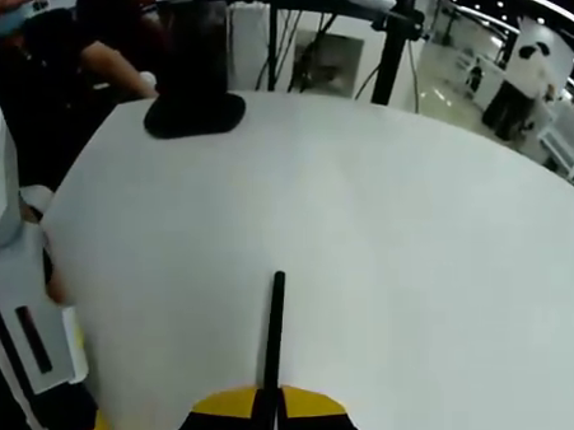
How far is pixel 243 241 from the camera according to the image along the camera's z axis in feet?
0.544

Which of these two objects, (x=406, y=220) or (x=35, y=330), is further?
(x=406, y=220)

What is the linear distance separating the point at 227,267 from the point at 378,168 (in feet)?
0.526

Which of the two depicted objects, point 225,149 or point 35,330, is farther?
point 225,149

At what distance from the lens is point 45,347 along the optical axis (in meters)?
0.059

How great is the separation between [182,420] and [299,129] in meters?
0.253

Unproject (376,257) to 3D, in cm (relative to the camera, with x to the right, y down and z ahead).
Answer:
(5.9, 2.6, 16.9)

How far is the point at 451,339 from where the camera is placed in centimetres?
13.6

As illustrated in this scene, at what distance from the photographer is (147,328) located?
12.1cm

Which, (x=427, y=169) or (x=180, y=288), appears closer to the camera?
(x=180, y=288)

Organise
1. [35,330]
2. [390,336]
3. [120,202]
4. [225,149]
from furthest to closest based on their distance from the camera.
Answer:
[225,149], [120,202], [390,336], [35,330]

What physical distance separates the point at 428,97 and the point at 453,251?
3.180 meters

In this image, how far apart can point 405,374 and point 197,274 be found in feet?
0.439

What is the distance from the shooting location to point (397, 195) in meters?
0.212

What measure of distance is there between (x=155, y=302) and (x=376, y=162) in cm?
21.3

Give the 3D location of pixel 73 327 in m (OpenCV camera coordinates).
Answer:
(-0.081, 0.040, 0.072)

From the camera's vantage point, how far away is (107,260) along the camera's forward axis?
145mm

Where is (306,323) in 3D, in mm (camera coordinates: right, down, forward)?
(11, 58, 136)

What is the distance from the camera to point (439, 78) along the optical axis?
10.650 ft

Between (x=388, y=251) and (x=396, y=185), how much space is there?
7.4 centimetres

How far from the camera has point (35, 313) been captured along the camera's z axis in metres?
0.060

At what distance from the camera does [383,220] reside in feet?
0.628

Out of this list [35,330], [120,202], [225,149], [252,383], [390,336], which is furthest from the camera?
[225,149]
